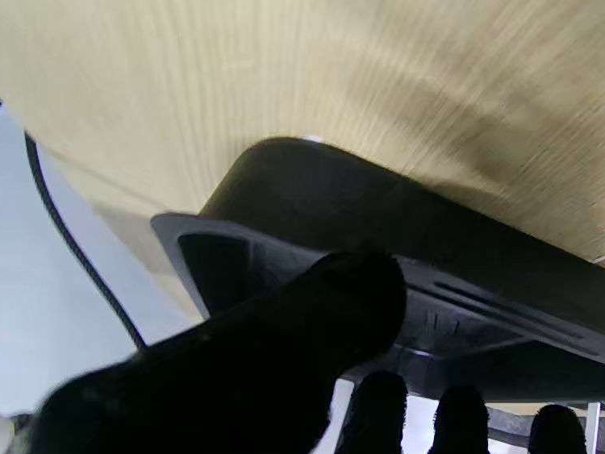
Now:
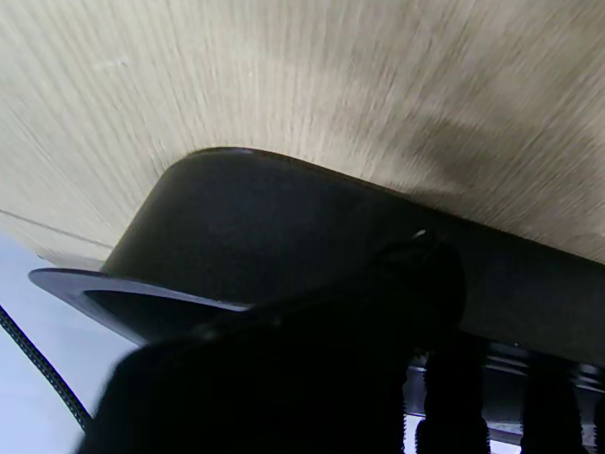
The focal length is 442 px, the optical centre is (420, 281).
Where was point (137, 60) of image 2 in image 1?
[258, 66]
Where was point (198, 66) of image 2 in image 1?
[303, 75]
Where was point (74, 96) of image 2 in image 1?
[195, 84]
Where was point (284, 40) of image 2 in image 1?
[374, 67]
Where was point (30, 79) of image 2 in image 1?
[165, 68]
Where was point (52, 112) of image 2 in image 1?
[170, 93]
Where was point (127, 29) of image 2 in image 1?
[259, 44]
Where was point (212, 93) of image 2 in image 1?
[307, 95]
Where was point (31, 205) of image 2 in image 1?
[111, 164]
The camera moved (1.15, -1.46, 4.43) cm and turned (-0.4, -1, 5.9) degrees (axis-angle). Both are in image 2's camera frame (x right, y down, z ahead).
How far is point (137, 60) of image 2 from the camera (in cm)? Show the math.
Match in image 1: (258, 66)
Lens distortion: small
Corrected for the turn = (258, 66) rotated by (0.4, 1, -5.9) degrees = (245, 81)
Parallax in x = 245 - 137 = 108 px
Pixels from centre = 245 - 420 = -175 px
Depth = (focal length * move right - pixels from centre * move ahead) / parallax = (442 * 1.15 - (-175) * 4.43) / 108 = (508.3 - (-775.25)) / 108 = 1283.55 / 108 = 11.9 cm
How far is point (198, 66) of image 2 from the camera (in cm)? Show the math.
Match in image 1: (303, 75)
Lens distortion: small
Corrected for the turn = (303, 75) rotated by (0.4, 1, -5.9) degrees = (290, 85)
Parallax in x = 290 - 198 = 92 px
Pixels from centre = 290 - 420 = -130 px
Depth = (focal length * move right - pixels from centre * move ahead) / parallax = (442 * 1.15 - (-130) * 4.43) / 92 = (508.3 - (-575.9)) / 92 = 1084.2 / 92 = 11.8 cm
